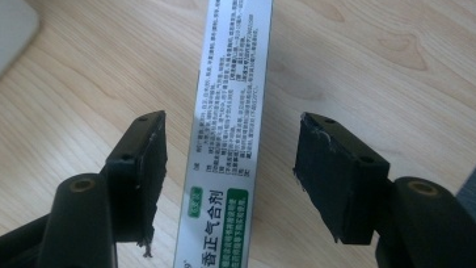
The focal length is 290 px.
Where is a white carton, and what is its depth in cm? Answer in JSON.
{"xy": [219, 189], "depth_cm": 10.2}
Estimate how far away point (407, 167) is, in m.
0.193
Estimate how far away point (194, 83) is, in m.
0.212
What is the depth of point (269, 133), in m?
0.203
